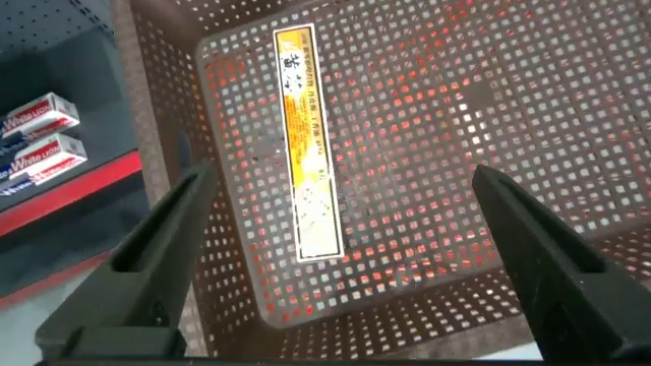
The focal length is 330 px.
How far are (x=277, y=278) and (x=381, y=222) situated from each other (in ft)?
0.35

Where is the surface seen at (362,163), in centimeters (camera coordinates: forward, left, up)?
(30.3, -3.5, 1.7)

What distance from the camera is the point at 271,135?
316 millimetres

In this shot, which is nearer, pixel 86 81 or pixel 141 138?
pixel 141 138

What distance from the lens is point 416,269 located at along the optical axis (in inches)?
11.31

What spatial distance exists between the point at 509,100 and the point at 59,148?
712 mm

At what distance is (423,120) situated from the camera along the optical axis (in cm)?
30.2

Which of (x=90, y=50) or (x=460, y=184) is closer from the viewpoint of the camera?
(x=460, y=184)

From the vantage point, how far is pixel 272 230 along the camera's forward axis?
304 millimetres

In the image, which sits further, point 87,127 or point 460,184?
point 87,127

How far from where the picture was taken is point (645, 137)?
284mm

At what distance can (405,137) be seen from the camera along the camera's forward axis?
30.2 centimetres

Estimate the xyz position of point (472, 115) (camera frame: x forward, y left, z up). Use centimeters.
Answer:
(29.8, -13.4, 6.0)

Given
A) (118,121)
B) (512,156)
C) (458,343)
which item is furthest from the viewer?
(118,121)

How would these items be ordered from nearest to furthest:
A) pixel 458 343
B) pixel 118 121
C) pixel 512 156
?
1. pixel 458 343
2. pixel 512 156
3. pixel 118 121

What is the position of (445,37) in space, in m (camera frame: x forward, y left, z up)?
(0.311, -0.114, 0.137)

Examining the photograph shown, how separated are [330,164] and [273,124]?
0.296 ft

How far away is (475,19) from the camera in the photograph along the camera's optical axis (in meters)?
0.31

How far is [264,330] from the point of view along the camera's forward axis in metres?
0.29

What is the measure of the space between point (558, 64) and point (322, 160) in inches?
9.26

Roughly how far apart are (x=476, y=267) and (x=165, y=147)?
27.1 cm

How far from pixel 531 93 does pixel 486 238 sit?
0.14 m

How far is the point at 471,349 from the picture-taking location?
21.5cm
